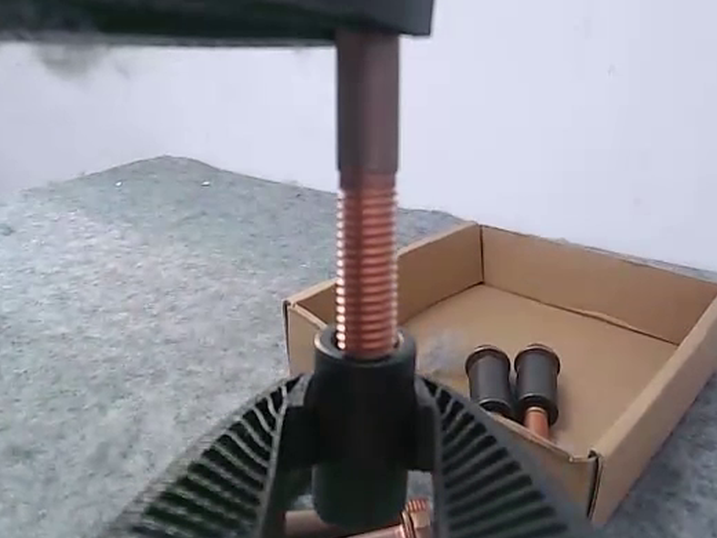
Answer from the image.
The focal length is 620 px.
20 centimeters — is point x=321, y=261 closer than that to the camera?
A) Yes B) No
B
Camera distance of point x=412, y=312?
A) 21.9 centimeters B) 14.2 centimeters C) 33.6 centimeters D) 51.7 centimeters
C
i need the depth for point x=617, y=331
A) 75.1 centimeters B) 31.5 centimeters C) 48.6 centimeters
B
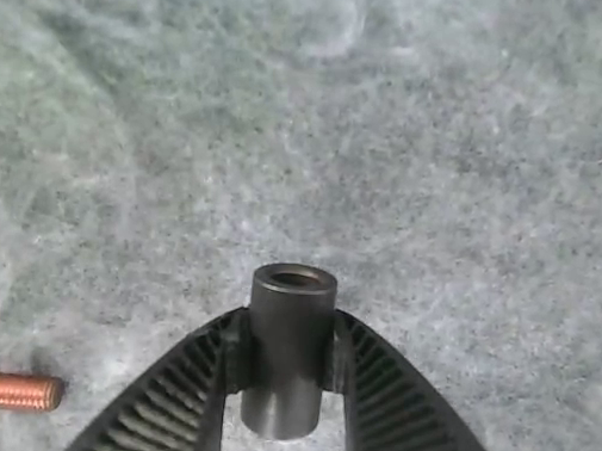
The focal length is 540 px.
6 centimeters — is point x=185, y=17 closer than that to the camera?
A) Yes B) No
B
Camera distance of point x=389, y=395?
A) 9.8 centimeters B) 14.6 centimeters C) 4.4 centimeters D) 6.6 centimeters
A
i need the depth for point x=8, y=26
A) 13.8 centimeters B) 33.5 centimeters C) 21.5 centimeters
A
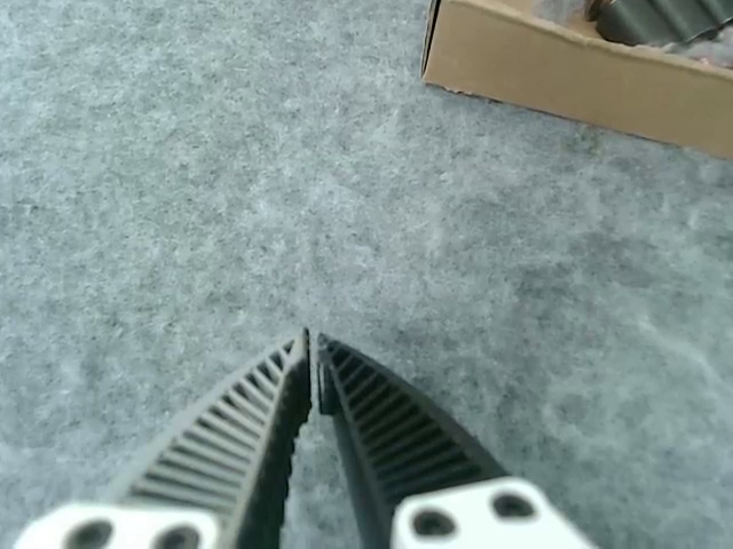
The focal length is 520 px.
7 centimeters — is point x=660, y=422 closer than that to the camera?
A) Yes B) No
B
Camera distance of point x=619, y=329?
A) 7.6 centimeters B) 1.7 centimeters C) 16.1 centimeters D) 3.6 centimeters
C
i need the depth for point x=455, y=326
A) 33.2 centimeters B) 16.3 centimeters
B
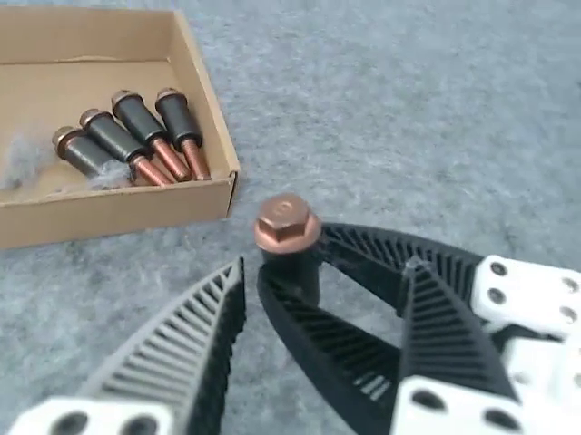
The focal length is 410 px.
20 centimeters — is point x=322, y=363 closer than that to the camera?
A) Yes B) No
A
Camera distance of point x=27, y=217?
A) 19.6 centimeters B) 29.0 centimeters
A
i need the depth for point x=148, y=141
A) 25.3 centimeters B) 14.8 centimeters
A
